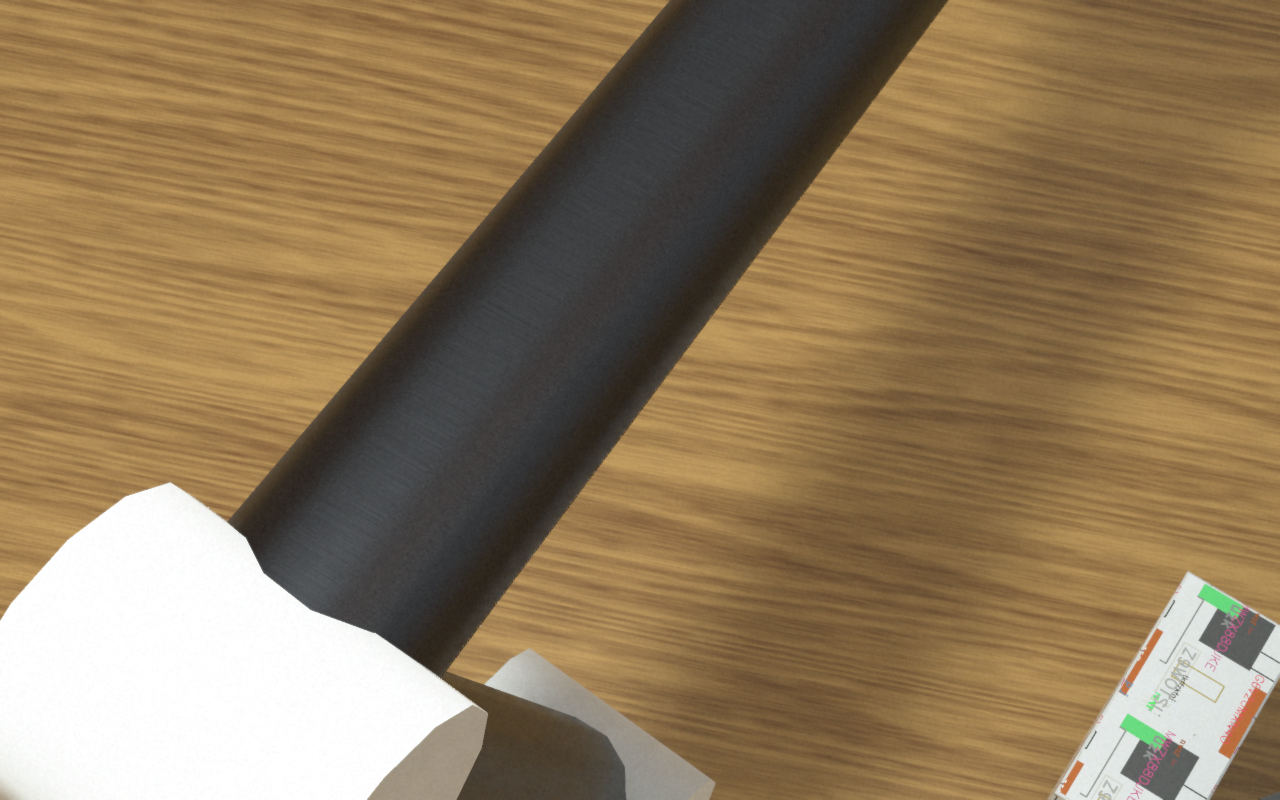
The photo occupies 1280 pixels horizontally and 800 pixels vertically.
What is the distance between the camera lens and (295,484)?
0.45m

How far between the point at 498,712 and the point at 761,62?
16.8 cm

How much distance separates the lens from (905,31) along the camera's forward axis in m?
0.54

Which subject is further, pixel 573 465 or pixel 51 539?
pixel 51 539

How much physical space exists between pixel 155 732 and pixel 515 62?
691mm

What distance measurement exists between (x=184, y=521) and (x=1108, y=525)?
0.61 meters

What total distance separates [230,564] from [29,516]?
578 millimetres

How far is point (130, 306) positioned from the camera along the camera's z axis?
3.337 feet

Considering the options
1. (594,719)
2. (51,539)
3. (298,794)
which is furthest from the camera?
(51,539)

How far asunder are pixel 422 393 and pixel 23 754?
98 mm

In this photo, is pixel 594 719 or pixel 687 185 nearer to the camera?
pixel 687 185

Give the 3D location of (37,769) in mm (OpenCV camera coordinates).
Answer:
(-103, 63, 417)

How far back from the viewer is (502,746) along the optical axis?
0.56 metres

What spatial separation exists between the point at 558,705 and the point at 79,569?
1.102ft

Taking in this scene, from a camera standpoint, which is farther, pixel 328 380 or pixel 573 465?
pixel 328 380

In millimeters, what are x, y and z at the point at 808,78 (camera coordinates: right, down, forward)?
(36, -68, 516)

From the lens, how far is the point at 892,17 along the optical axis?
537mm

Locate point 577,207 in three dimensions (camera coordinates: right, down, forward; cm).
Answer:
(-1.2, -3.8, 48.4)

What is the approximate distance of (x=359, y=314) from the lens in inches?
40.02

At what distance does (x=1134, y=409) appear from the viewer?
1002mm

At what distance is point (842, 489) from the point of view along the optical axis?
0.99 meters

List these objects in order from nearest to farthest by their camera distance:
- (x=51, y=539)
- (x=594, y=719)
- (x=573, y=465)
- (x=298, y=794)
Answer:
(x=298, y=794) < (x=573, y=465) < (x=594, y=719) < (x=51, y=539)

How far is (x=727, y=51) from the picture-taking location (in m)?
0.51
